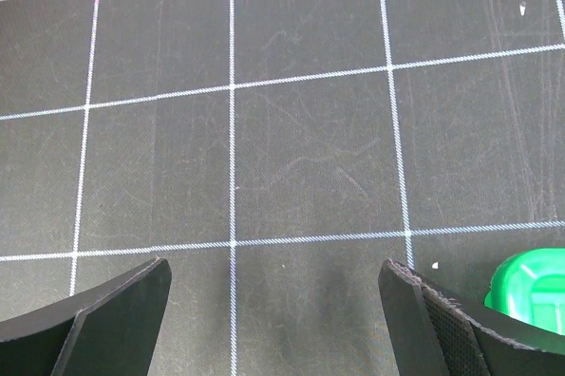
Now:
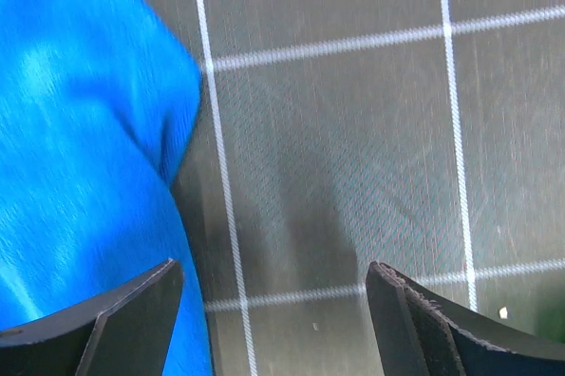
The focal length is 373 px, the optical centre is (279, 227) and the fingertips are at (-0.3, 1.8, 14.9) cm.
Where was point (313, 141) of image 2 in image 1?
[295, 133]
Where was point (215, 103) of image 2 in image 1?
[232, 108]
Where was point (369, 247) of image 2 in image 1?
[330, 207]
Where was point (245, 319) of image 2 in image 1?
[232, 254]
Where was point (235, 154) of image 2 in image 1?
[241, 140]
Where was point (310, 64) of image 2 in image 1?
[297, 86]
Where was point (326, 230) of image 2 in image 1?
[298, 193]
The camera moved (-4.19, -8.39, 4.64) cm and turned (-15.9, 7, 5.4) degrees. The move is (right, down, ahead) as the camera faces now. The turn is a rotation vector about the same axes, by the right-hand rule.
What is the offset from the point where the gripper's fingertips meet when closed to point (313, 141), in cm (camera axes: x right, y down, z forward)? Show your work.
In image 1: (295, 133)
Lens distortion: small
Without the rotation = (295, 133) rotated by (15.9, -7, -5.4) degrees = (233, 12)
Parallax in y = 12 − 141 = -129 px
Pixels from centre = 12 − 227 = -215 px
Depth = (focal length × move down − pixels from centre × move ahead) / parallax = (373 × (-8.39) − (-215) × 4.64) / (-129) = (-3129.47 − (-997.6)) / (-129) = -2131.87 / (-129) = 16.5 cm
Right of the camera = (x − centre x) × depth / focal length = (313 − 279) × 16.5 / 373 = 1.5 cm
Down from the camera = (y − centre y) × depth / focal length = (141 − 227) × 16.5 / 373 = -3.8 cm
Offset = (right, down, depth) − fingertips = (1.5, -3.8, 16.5) − (-0.3, 1.8, 14.9) = (1.8, -5.6, 1.6) cm
Would closing now pinch that exact spot? no
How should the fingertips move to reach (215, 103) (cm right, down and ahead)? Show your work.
In image 1: (232, 108)
Lens distortion: small
Without the rotation = (232, 108) rotated by (15.9, -7, -5.4) degrees = (156, -18)
Parallax in y = -18 − 103 = -121 px
Pixels from centre = -18 − 227 = -245 px
Depth = (focal length × move down − pixels from centre × move ahead) / parallax = (373 × (-8.39) − (-245) × 4.64) / (-121) = (-3129.47 − (-1136.8)) / (-121) = -1992.67 / (-121) = 16.5 cm
Right of the camera = (x − centre x) × depth / focal length = (215 − 279) × 16.5 / 373 = -2.8 cm
Down from the camera = (y − centre y) × depth / focal length = (103 − 227) × 16.5 / 373 = -5.5 cm
Offset = (right, down, depth) − fingertips = (-2.8, -5.5, 16.5) − (-0.3, 1.8, 14.9) = (-2.5, -7.3, 1.6) cm
Would closing now pinch that exact spot? no
